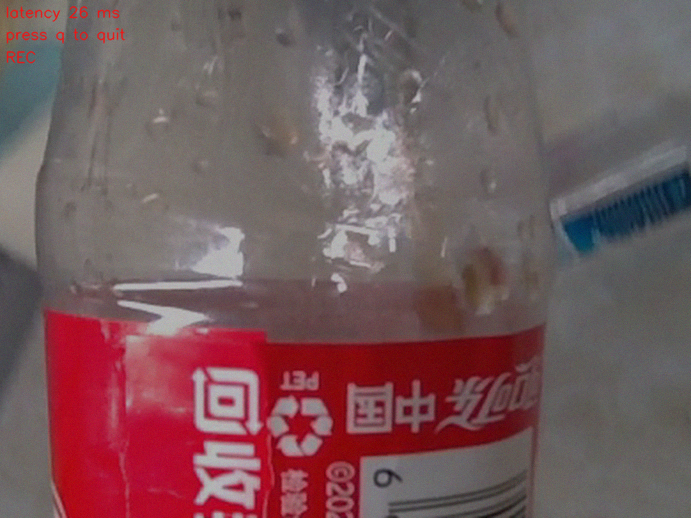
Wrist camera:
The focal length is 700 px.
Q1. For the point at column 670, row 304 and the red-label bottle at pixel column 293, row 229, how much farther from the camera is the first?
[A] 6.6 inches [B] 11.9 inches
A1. [B] 11.9 inches

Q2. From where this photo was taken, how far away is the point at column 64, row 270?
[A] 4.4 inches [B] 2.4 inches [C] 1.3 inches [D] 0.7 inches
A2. [B] 2.4 inches

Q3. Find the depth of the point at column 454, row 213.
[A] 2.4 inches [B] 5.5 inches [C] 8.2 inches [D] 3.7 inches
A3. [A] 2.4 inches

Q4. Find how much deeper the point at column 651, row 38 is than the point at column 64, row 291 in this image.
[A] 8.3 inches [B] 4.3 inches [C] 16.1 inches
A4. [C] 16.1 inches

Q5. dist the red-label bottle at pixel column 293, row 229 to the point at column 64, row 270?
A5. 0.9 inches

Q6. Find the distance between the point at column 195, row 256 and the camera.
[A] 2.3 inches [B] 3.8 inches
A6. [A] 2.3 inches

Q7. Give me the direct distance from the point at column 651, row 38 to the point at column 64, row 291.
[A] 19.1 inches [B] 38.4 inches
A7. [A] 19.1 inches

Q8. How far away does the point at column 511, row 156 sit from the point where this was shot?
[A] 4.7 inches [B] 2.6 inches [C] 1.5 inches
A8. [B] 2.6 inches

